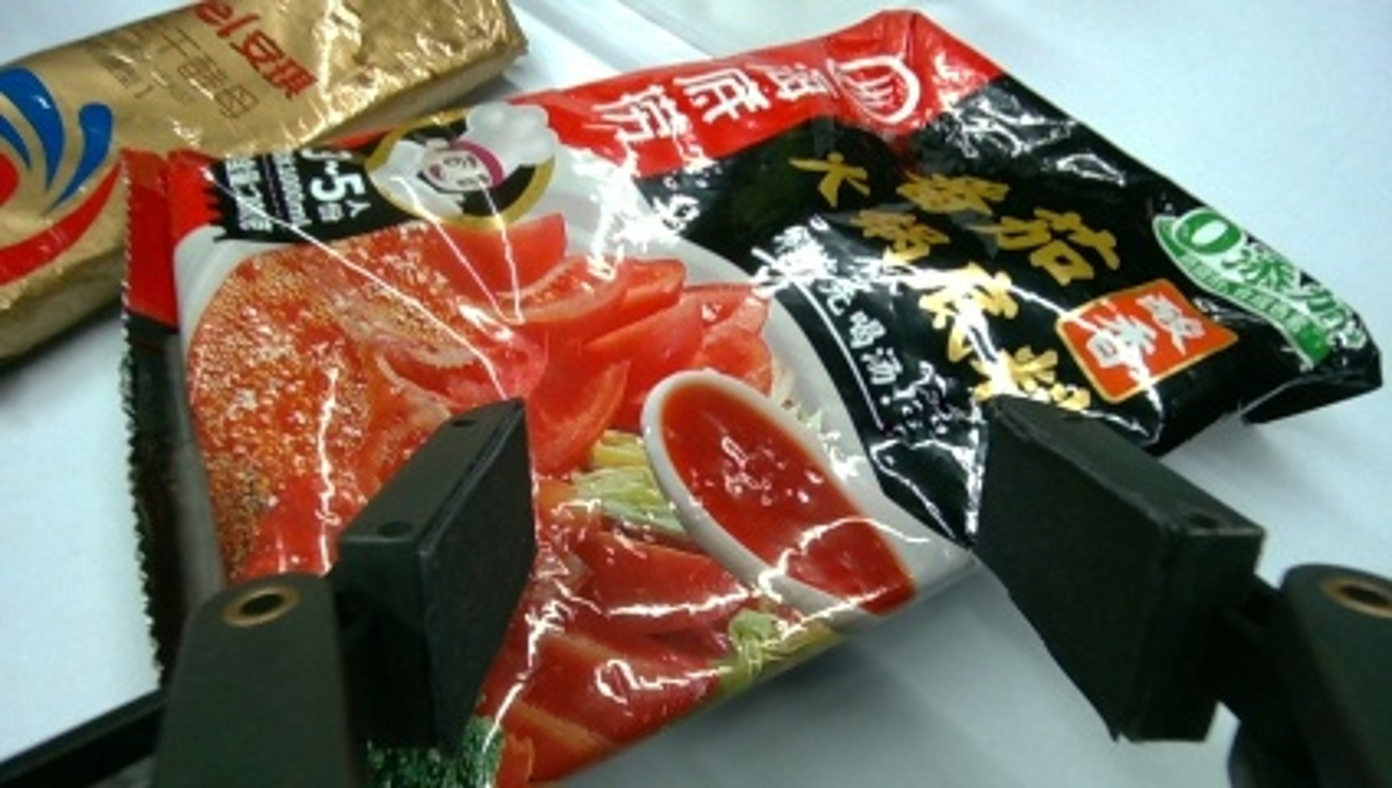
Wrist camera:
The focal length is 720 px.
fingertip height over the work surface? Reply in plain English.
I'd estimate 31 mm.
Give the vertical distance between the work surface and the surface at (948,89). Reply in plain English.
It's 29 mm up.
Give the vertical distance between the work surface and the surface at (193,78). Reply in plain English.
Its height is 26 mm.
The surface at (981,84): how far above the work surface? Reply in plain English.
It's 31 mm up.
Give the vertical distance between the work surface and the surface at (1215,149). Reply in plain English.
Its height is 0 mm.
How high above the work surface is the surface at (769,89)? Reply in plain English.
Its height is 35 mm.
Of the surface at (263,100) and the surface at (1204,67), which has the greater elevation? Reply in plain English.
The surface at (263,100) is higher.
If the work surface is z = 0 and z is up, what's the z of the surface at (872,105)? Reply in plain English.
Its height is 26 mm.
